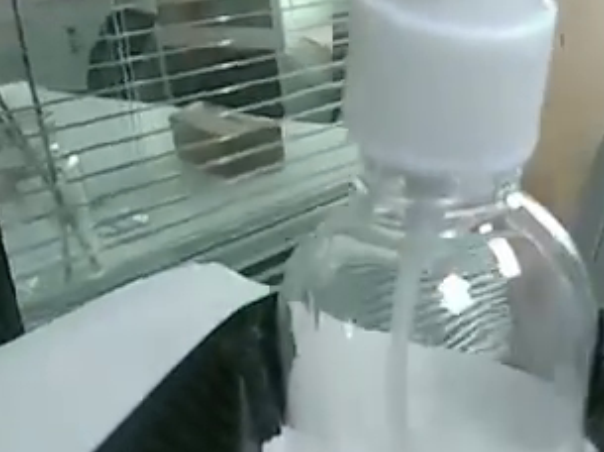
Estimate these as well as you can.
Q: Where along the depth axis is the spot at x=579, y=367, counting from the camera?
A: That's 0.117 m.
Q: Estimate the distance from the camera to the spot at x=575, y=119.
A: 1.304 m or so.
Q: The spot at x=383, y=385 is how far from the camera?
A: 0.114 m, roughly.
